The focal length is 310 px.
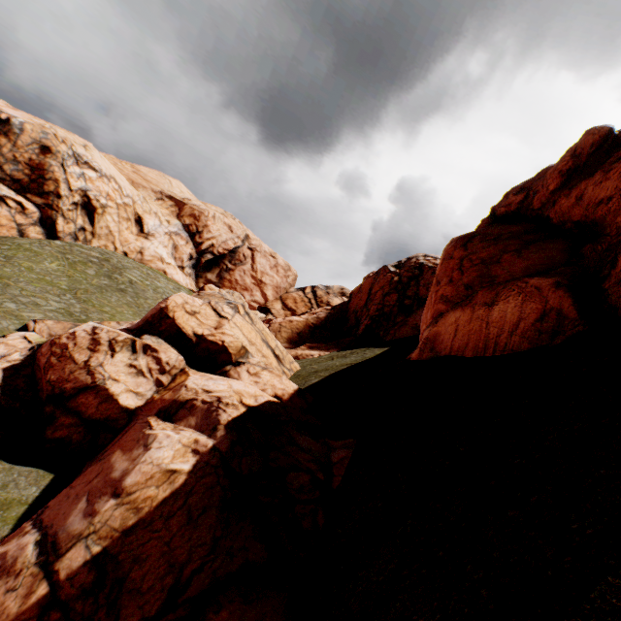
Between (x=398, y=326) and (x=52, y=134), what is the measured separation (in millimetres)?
41748

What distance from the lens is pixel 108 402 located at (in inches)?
456

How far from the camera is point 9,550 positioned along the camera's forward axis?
6688 millimetres

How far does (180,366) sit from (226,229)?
161 feet

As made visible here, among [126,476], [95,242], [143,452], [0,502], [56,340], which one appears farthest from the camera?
[95,242]

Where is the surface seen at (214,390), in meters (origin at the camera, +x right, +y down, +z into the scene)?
(-3.71, 3.11, 12.05)

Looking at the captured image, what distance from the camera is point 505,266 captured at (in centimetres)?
1248

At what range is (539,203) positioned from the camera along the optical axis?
12.3 meters

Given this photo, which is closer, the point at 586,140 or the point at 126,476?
the point at 126,476

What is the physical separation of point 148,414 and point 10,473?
176 inches

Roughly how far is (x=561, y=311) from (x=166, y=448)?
12.5m

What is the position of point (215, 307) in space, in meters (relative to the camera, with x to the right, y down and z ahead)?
(-5.77, -0.21, 18.95)

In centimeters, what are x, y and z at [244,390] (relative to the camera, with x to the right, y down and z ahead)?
(-273, 328, 1273)

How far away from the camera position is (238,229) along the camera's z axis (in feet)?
199

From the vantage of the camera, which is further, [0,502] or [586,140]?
[586,140]

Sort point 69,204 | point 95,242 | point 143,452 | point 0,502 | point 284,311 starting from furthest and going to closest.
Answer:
point 284,311, point 95,242, point 69,204, point 0,502, point 143,452

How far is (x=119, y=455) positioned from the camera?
870cm

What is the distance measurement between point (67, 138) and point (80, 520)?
1755 inches

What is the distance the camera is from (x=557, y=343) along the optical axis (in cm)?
958

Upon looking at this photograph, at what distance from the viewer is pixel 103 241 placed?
3891 centimetres

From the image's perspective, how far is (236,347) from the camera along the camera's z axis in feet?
55.1

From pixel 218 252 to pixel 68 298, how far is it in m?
35.8

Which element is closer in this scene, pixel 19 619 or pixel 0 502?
pixel 19 619
